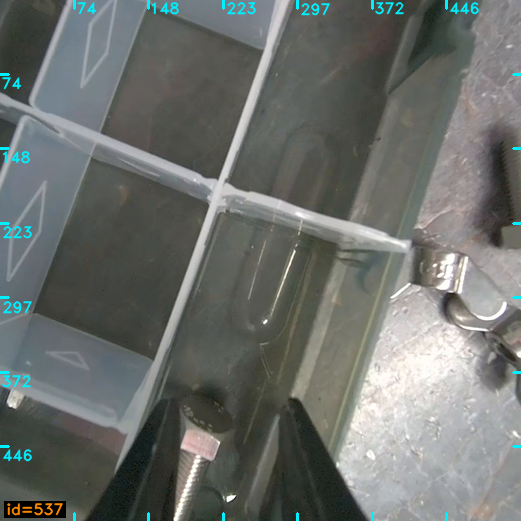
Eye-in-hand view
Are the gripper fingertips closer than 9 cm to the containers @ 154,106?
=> no
